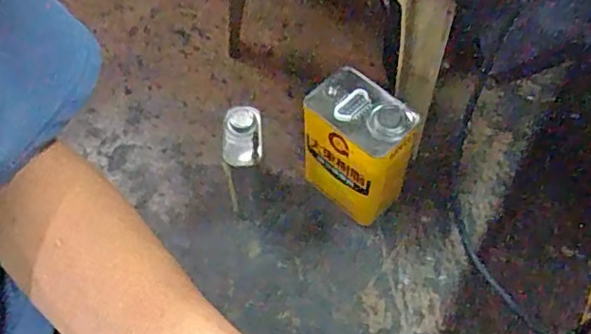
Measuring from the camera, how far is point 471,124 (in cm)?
109.6

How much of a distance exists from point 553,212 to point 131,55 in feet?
3.033

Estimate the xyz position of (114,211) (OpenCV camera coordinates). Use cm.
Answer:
(-10.5, 2.6, 32.1)

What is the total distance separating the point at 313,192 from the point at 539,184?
1.364 ft

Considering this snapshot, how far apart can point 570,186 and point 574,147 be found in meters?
0.072

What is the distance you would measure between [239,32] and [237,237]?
0.495 m

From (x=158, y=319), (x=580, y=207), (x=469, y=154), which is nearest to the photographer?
(x=158, y=319)

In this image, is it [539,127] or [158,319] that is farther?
[539,127]

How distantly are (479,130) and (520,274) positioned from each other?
0.983 feet

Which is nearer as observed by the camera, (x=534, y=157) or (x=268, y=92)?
(x=534, y=157)

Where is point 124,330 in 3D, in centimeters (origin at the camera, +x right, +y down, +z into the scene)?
(-8.8, 8.4, 28.4)

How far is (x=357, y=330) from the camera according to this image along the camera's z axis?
35.82 inches

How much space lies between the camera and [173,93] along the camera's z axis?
1189mm

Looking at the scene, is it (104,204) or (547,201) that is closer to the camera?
(104,204)

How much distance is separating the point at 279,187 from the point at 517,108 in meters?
0.483

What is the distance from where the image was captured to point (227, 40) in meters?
1.229

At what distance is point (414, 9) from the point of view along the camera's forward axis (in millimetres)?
835

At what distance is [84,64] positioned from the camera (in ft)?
1.049

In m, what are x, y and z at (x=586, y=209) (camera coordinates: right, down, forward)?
(0.510, 0.074, 0.969)

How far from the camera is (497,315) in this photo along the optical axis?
35.36 inches

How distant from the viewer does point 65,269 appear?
30.0cm

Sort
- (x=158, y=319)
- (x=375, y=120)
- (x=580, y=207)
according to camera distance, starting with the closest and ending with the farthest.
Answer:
(x=158, y=319), (x=375, y=120), (x=580, y=207)

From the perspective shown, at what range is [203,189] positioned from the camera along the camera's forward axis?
105.7 centimetres
